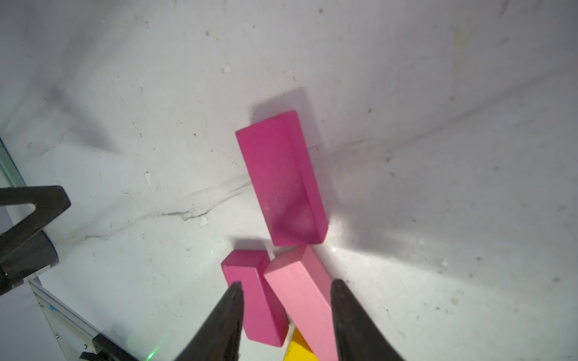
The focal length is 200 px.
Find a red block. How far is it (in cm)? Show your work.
Position in the image: (271, 142)
Edge pixels: (265, 120), (301, 244)
Size in the image = sqrt((301 - 265)^2 + (244 - 120)^2) = 129 px
Actual size ≈ 5.9 cm
Distance = focal length * actual size / size in the image = 200 * 5.9 / 129 = 9.1 cm
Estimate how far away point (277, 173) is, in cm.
9.4
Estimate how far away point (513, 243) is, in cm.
8.1
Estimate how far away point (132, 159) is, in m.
0.155
